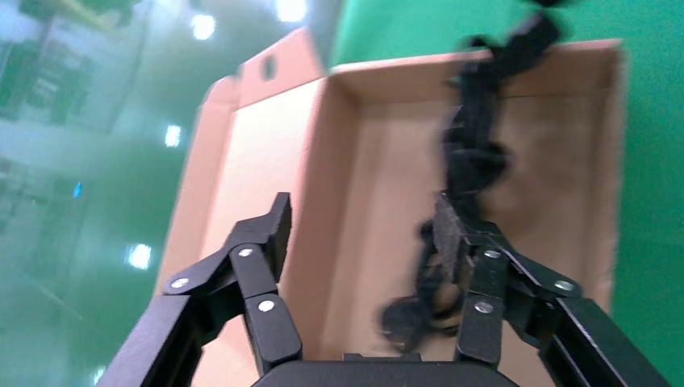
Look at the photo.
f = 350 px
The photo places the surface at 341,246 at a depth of 0.299 m.
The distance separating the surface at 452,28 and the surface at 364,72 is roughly 0.096 m.
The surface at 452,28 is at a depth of 0.299 m.
